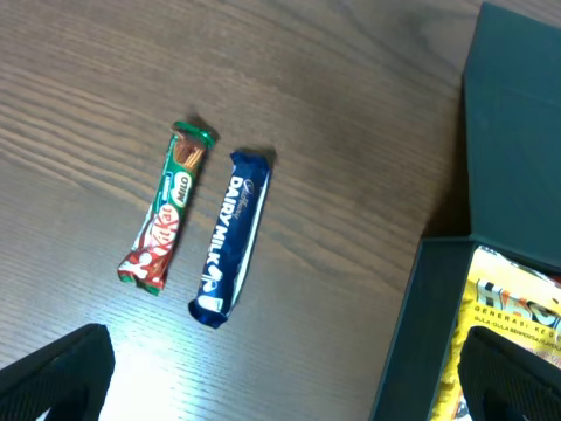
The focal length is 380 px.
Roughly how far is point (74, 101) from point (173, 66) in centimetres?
9.1

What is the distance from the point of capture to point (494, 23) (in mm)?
364

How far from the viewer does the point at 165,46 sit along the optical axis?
34.0 centimetres

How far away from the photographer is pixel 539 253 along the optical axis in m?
0.27

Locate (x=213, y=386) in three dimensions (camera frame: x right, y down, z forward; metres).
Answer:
(-0.057, 0.149, 0.321)

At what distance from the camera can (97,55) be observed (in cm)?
33.4

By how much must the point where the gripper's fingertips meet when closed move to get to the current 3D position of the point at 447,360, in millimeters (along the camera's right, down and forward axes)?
(115, 70, 164)

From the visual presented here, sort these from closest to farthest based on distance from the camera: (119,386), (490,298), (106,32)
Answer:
(490,298)
(119,386)
(106,32)

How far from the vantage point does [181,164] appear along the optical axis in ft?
1.00

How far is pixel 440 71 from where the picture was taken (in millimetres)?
357

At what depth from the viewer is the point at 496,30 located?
363 millimetres

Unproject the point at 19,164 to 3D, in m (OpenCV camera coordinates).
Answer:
(-0.222, -0.039, 0.322)

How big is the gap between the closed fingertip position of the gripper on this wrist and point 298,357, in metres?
0.25

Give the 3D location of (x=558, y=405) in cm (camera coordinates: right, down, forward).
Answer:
(4.6, 3.2, 6.2)

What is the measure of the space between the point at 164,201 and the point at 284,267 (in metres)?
0.12

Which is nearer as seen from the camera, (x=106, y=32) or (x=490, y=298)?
(x=490, y=298)

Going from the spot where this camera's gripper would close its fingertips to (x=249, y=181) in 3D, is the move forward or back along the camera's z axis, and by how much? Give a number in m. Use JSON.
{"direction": "forward", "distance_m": 0.214}

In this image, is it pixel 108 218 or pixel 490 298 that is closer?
pixel 490 298

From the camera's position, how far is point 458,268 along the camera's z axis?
27.7cm

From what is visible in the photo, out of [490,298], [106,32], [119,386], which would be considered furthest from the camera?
[106,32]

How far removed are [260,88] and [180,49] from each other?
79 mm

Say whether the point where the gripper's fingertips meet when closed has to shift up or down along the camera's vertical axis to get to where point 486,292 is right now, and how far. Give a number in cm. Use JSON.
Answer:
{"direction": "down", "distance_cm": 2.5}

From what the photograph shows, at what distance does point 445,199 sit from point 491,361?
290 mm

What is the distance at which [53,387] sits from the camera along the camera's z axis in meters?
0.07

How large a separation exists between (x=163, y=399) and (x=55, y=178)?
20.8cm

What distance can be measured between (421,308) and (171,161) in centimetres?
23.4
